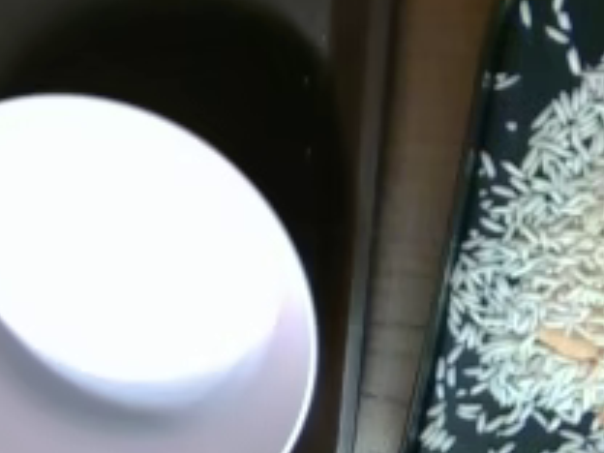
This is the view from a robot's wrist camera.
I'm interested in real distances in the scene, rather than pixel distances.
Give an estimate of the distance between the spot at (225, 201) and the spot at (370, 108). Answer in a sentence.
Measured point to point, the spot at (225, 201) and the spot at (370, 108) are 4.5 cm apart.
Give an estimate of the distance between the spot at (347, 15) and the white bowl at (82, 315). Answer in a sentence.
Measured point to point, the spot at (347, 15) and the white bowl at (82, 315) are 11.0 cm apart.
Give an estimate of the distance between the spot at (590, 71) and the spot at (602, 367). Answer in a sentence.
Measured point to point, the spot at (590, 71) and the spot at (602, 367) are 7.6 cm apart.
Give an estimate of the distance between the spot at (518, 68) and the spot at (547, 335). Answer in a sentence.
Measured point to point, the spot at (518, 68) and the spot at (547, 335) are 7.0 cm apart.
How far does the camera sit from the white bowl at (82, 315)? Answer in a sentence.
Relative to the camera, the white bowl at (82, 315) sits at a depth of 26.7 cm.
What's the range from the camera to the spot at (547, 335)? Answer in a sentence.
The estimated depth of the spot at (547, 335) from the camera is 26.4 cm.
